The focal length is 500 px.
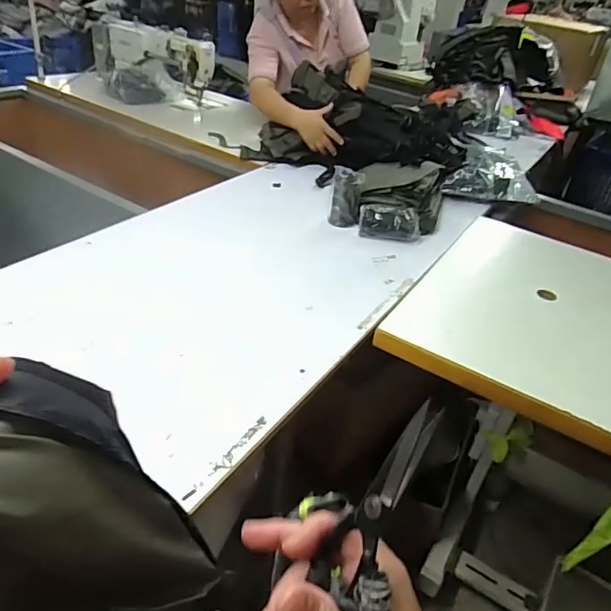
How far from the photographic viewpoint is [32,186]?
5.456ft

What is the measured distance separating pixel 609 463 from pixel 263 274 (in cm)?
82.3

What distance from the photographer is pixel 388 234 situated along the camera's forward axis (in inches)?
44.35

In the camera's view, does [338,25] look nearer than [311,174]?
No

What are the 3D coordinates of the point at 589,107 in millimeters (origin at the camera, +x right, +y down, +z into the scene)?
(1315, -915, 2303)

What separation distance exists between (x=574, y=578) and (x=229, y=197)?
1.182 metres

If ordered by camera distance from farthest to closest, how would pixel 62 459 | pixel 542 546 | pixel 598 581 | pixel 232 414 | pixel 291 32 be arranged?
1. pixel 291 32
2. pixel 542 546
3. pixel 598 581
4. pixel 232 414
5. pixel 62 459

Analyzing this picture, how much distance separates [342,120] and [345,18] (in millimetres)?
472

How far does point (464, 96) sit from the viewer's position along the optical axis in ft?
6.409

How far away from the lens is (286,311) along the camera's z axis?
913 millimetres

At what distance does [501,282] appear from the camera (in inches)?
40.11

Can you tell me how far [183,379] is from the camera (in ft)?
2.454

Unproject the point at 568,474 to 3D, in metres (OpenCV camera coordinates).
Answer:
(0.615, 0.395, 1.165)

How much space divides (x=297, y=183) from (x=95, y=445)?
1.169 meters

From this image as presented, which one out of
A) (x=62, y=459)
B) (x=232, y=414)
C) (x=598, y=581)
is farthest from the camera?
(x=598, y=581)

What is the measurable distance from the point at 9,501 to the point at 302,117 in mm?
1363

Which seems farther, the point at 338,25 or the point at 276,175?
the point at 338,25

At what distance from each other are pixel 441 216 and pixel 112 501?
1.158 meters

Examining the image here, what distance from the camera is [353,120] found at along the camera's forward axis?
1358mm

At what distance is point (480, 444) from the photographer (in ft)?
4.022

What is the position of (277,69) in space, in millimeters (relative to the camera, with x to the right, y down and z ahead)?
(-88, -751, 1584)

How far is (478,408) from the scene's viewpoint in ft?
4.002

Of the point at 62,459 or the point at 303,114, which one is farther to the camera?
the point at 303,114
